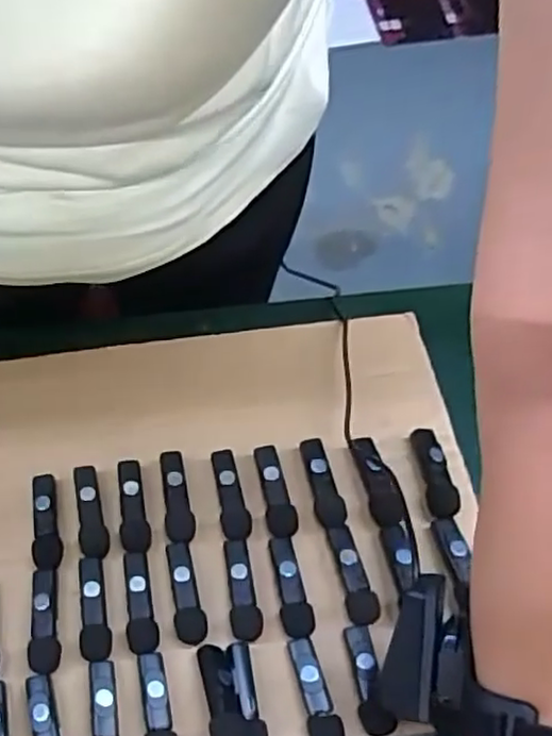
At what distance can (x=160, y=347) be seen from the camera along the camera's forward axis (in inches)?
20.86

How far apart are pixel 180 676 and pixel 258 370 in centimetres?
23.7

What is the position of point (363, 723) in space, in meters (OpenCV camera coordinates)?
(0.051, 0.204, 0.369)

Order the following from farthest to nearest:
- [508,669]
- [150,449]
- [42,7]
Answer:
[150,449], [508,669], [42,7]

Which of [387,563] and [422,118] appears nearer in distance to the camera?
[387,563]

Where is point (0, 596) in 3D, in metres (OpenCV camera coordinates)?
(-0.173, 0.142, 0.386)

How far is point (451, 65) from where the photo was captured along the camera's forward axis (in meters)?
1.89

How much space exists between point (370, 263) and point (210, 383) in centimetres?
116.0

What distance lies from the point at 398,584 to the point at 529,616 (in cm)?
15.7

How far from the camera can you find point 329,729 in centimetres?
36.1

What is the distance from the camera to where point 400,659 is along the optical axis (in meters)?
0.33

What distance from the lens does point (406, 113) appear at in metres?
1.80

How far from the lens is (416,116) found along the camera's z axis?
1.82m

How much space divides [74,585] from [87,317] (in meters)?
0.33

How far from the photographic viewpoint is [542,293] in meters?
0.23

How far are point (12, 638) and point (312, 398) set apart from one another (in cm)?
26.8

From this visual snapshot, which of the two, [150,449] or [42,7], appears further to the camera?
[150,449]

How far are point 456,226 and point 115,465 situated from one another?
141.9 centimetres

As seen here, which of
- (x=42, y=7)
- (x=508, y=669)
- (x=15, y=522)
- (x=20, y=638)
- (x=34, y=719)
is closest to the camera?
(x=42, y=7)

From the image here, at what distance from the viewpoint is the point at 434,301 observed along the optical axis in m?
0.56

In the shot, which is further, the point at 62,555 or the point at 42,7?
the point at 62,555

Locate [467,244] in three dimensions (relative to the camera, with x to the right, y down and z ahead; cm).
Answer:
(40.8, -24.8, 173.3)

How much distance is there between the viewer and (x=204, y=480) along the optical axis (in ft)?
1.47
